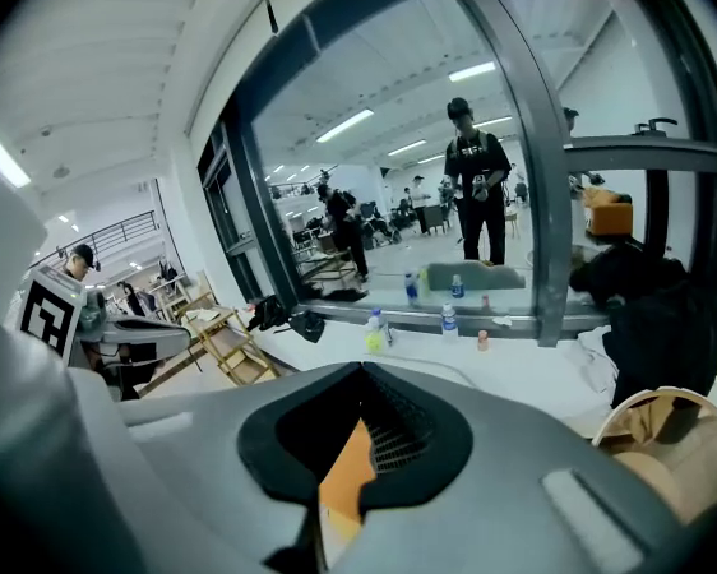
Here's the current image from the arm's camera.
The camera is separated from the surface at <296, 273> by 1576 mm.
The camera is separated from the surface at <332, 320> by 1296 mm.
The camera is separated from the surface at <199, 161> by 1431 mm.
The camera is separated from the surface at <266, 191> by 1325 mm.
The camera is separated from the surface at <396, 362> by 574 mm.
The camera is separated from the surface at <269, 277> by 1461 mm.
